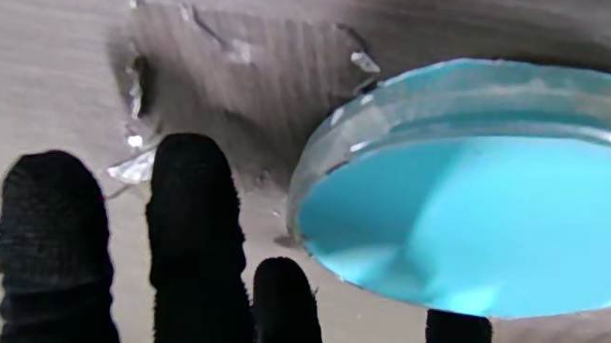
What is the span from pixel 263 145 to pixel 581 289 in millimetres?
81

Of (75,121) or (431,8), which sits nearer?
(431,8)

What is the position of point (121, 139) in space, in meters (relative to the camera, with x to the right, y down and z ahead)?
(-0.046, -0.008, 0.129)

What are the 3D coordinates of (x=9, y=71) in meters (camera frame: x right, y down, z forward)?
(-0.065, -0.022, 0.112)

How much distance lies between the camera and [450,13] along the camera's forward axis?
0.267ft

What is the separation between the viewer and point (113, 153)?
13.5cm

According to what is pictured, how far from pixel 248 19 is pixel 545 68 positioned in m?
0.050

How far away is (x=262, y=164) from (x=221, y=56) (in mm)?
37

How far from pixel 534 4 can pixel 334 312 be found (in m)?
0.165

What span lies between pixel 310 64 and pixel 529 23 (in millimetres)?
37

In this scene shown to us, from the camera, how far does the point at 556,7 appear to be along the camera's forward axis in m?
0.077

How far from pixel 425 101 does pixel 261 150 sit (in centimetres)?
4.7

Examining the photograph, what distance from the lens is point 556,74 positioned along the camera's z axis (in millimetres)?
84

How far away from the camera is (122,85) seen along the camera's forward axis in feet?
0.360

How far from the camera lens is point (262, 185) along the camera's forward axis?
136 mm

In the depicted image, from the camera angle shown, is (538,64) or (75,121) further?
(75,121)

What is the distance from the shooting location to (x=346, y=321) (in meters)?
0.225

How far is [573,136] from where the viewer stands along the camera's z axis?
0.079 meters

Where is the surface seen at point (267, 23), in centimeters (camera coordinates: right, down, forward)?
(-0.6, -2.5, 8.9)

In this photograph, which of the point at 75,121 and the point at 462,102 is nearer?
the point at 462,102

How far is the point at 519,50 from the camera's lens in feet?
0.280
